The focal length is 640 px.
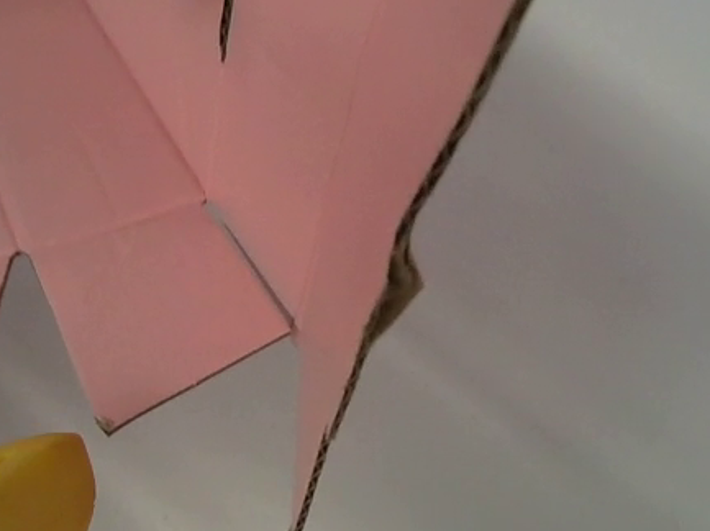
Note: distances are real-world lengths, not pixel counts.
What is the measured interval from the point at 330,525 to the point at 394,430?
3.8cm

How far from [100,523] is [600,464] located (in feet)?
0.571

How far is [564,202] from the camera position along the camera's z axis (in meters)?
0.281

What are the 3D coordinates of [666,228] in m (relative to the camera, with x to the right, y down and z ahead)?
(0.139, -0.016, 0.274)

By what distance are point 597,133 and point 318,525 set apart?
0.213 metres

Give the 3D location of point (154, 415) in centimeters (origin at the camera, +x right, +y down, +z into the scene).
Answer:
(-7.2, 5.4, 24.3)

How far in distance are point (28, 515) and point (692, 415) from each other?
0.229m

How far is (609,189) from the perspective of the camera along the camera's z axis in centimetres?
28.4

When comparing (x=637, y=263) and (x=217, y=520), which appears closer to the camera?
(x=217, y=520)

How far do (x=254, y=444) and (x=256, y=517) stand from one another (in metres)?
0.024

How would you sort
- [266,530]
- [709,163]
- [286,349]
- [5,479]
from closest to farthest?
[5,479] → [266,530] → [286,349] → [709,163]

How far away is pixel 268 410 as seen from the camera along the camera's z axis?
0.797ft

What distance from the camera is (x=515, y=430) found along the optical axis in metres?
0.237

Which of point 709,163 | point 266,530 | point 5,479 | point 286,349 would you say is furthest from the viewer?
point 709,163

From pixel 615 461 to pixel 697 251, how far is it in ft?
0.334

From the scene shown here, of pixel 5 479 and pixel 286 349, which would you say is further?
pixel 286 349

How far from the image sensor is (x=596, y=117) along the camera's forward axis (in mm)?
303

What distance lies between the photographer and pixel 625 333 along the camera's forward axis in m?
0.252

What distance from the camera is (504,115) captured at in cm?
30.4

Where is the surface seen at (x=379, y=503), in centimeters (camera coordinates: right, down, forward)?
(0.9, 8.2, 22.7)

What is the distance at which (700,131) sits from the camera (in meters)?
0.299

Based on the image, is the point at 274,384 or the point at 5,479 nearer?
the point at 5,479

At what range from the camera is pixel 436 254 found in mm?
271
